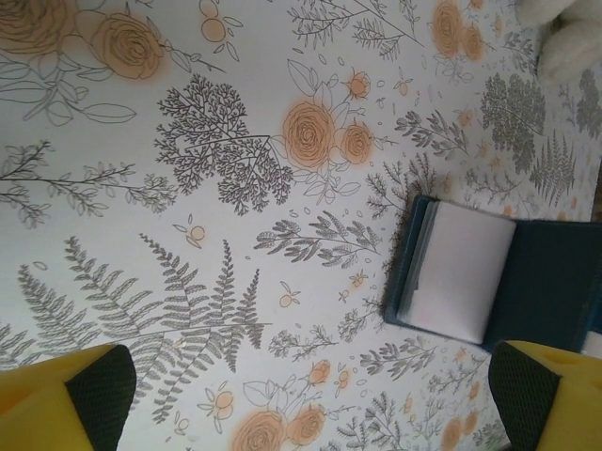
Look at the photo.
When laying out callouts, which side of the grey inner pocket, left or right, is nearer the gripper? Left
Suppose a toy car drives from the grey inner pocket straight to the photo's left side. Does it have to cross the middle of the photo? Yes
